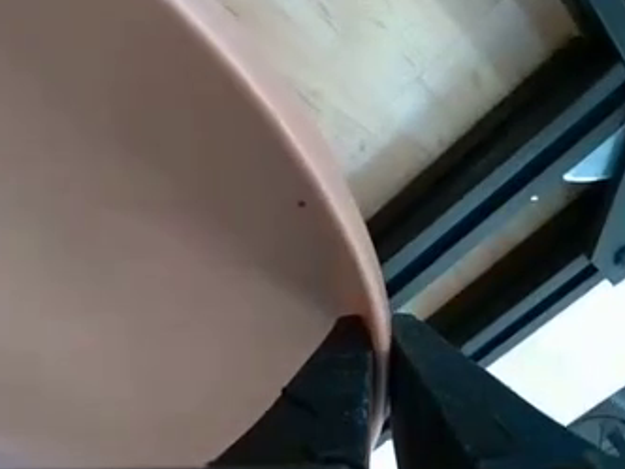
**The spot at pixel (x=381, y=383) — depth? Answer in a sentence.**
The spot at pixel (x=381, y=383) is at a depth of 9.1 centimeters.

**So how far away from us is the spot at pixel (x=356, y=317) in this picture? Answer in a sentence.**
The camera sees the spot at pixel (x=356, y=317) at a depth of 10.5 centimeters.

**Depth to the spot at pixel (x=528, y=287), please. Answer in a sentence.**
Measured from the camera, the spot at pixel (x=528, y=287) is 20.9 centimeters away.

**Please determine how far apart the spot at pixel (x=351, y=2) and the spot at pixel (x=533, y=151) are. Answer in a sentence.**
The spot at pixel (x=533, y=151) lies at a distance from the spot at pixel (x=351, y=2) of about 6.5 centimeters.

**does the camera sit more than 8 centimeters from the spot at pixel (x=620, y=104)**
Yes.

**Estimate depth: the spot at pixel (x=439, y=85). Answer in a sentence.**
The camera sees the spot at pixel (x=439, y=85) at a depth of 17.2 centimeters.

